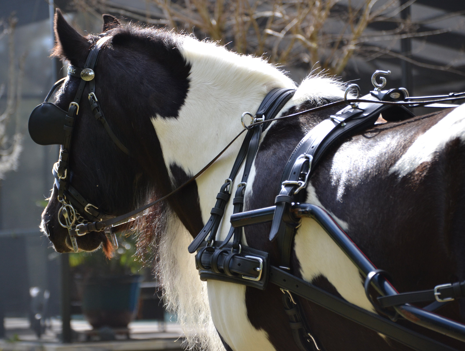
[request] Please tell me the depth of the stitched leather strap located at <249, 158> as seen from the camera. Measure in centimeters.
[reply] 164.1 centimeters, roughly.
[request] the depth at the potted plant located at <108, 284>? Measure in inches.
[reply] The potted plant located at <108, 284> sits about 148.7 inches away.
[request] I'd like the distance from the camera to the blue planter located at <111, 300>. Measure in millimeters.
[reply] Around 3788 millimeters.
